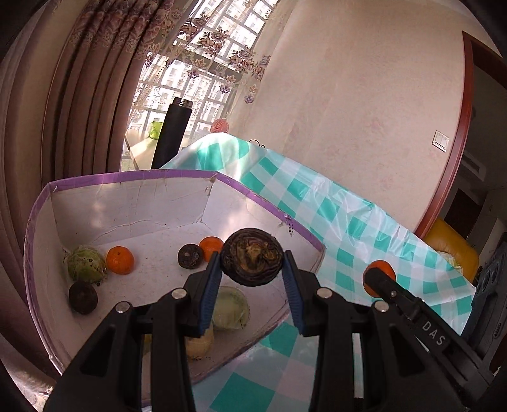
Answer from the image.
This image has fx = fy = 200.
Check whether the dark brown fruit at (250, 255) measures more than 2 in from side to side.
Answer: No.
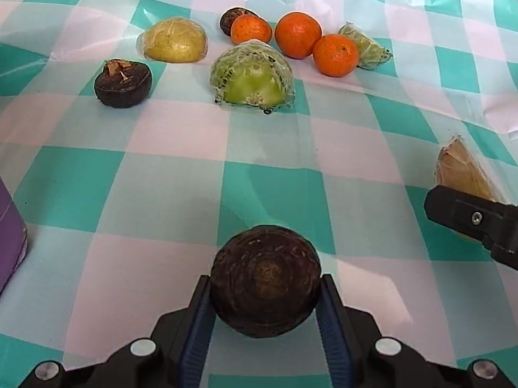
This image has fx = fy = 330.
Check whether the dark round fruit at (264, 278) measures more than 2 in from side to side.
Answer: No.
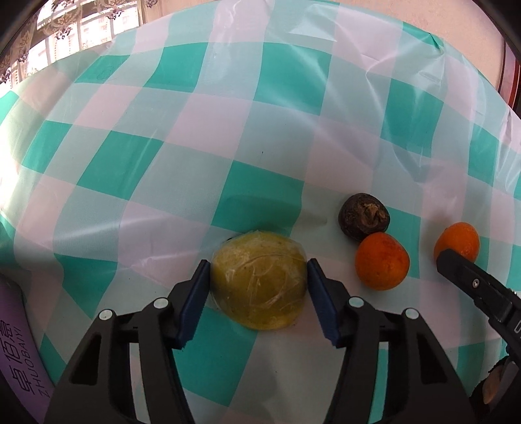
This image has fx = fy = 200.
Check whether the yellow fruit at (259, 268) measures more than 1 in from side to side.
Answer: Yes.
